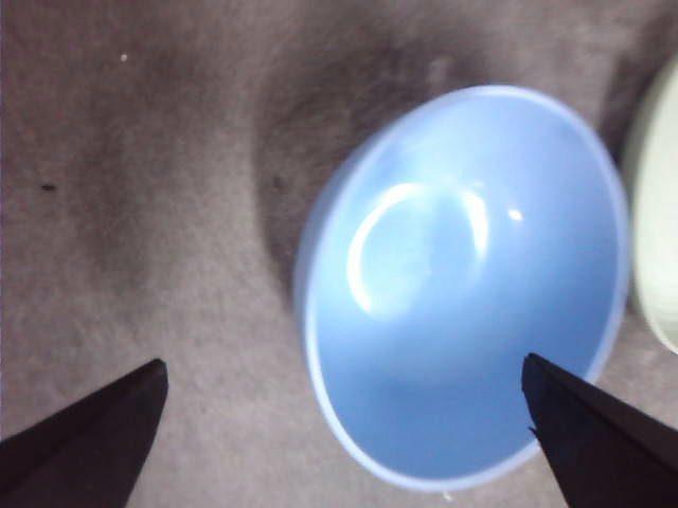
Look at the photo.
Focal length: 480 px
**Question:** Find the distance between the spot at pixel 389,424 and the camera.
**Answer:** It's roughly 17.8cm from the lens.

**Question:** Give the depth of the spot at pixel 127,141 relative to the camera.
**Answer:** The camera is 15.9cm from the spot at pixel 127,141.

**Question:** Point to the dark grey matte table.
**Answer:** 160,180

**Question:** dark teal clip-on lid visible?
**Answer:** no

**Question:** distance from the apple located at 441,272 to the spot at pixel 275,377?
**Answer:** The camera can't see the apple from here.

